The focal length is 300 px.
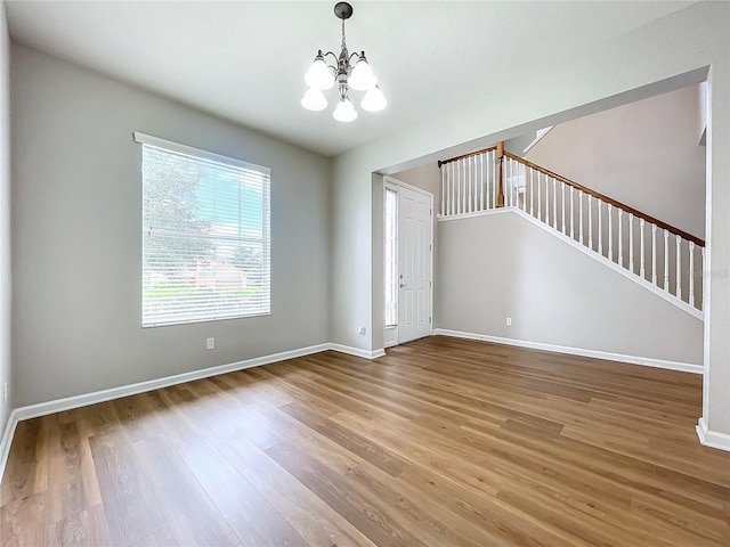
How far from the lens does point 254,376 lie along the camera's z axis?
10.7ft

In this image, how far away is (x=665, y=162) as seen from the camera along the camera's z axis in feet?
14.5

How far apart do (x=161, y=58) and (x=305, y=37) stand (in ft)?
3.95

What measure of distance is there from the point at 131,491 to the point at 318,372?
2.01m

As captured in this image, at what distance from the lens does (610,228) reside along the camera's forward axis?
3.97m

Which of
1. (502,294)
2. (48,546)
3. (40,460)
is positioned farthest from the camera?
(502,294)

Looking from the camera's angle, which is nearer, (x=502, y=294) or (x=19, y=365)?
(x=19, y=365)

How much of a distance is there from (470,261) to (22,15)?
5.48 meters

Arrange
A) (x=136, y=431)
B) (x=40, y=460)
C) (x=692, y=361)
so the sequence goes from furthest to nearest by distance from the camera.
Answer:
(x=692, y=361), (x=136, y=431), (x=40, y=460)

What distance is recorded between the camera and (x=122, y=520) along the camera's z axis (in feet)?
4.38

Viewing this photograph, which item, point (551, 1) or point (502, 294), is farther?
point (502, 294)

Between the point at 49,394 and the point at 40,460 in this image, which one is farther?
the point at 49,394

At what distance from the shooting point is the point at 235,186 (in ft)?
11.5

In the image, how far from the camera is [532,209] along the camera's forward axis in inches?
189

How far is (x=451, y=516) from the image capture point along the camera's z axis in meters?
1.34

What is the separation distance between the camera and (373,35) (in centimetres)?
218

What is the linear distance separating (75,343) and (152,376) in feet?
2.18

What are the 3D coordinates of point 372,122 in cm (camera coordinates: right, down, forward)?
(8, -170, 342)

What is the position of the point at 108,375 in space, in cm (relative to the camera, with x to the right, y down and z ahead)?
(-223, 89, 265)

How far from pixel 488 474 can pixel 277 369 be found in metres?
2.51

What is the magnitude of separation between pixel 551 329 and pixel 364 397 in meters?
3.18

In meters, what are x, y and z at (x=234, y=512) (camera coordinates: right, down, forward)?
(-0.59, 1.08, 1.38)

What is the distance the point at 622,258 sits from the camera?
4012mm
